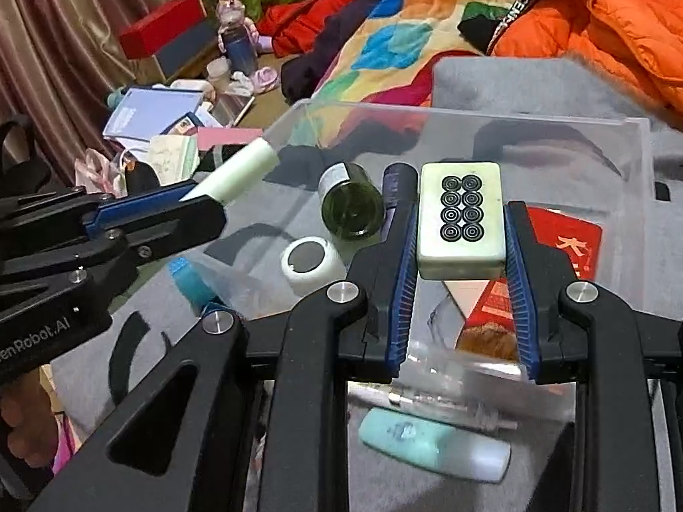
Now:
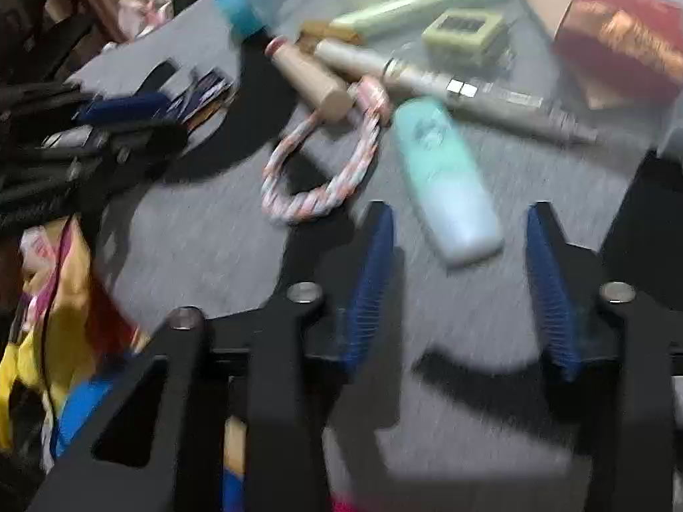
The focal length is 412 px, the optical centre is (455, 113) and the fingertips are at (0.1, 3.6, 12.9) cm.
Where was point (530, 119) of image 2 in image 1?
[461, 418]
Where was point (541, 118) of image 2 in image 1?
[469, 418]
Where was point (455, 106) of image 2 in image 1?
[399, 410]
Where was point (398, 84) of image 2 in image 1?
[349, 394]
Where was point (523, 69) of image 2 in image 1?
[448, 371]
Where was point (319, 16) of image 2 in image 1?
[273, 300]
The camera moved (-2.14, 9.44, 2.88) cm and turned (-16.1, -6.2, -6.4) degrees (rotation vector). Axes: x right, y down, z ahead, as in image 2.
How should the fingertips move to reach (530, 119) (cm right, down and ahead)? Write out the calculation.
Match in image 1: (461, 418)
Lens distortion: too large to triangulate
Depth: about 16.0 cm
Right of the camera = (x - centre x) * depth / focal length = (530 - 455) * 16.0 / 412 = 2.9 cm
Down from the camera = (y - centre y) * depth / focal length = (119 - 113) * 16.0 / 412 = 0.2 cm
From the fingertips = (right, down, depth) - fingertips = (2.9, 0.2, 16.0) - (0.1, 3.6, 12.9) = (2.8, -3.4, 3.1) cm
If I closed now, would that point be between the fingertips? no
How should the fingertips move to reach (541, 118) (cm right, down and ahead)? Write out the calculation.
Match in image 1: (469, 418)
Lens distortion: too large to triangulate
Depth: about 15.9 cm
Right of the camera = (x - centre x) * depth / focal length = (541 - 455) * 15.9 / 412 = 3.3 cm
Down from the camera = (y - centre y) * depth / focal length = (118 - 113) * 15.9 / 412 = 0.2 cm
From the fingertips = (right, down, depth) - fingertips = (3.3, 0.2, 15.9) - (0.1, 3.6, 12.9) = (3.2, -3.4, 3.0) cm
If I closed now, would that point be between the fingertips? no
